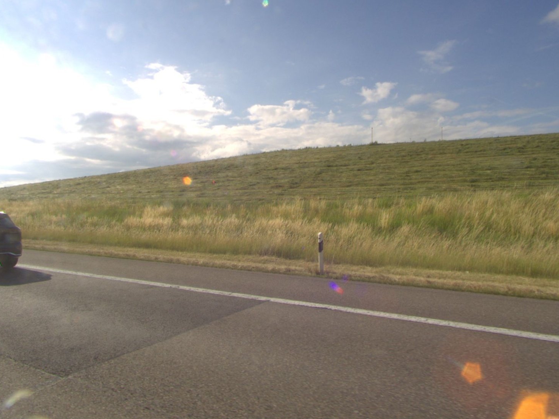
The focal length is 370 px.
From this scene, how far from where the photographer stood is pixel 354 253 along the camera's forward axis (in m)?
12.6

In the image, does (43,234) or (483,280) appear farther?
(43,234)

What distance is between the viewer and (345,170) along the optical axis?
4741cm

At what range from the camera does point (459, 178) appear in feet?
112

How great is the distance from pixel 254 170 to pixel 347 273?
50430 millimetres

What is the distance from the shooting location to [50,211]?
3454 cm

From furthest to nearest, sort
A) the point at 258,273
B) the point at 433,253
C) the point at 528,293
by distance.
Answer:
the point at 433,253
the point at 258,273
the point at 528,293

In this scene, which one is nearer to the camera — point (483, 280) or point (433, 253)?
point (483, 280)

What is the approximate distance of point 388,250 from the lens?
40.8 feet

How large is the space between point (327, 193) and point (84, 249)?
23.0 meters

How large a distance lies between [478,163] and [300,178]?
18956 mm

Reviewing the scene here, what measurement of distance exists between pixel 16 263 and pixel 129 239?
7.70 meters

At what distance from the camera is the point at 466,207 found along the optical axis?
20.7m

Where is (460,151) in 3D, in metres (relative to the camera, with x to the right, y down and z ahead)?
(24.24, -7.47, 52.18)

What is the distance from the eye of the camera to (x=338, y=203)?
25227 mm

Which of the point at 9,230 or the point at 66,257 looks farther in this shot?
the point at 66,257

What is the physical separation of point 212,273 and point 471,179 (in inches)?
1123

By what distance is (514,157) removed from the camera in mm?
43161

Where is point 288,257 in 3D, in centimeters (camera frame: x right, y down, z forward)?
(29, 161, 1314)

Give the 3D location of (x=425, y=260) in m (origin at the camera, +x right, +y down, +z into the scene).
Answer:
(4.45, 1.50, 11.79)

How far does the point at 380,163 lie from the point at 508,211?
33.3m

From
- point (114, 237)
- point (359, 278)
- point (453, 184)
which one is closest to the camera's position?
point (359, 278)

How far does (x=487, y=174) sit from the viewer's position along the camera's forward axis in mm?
33812
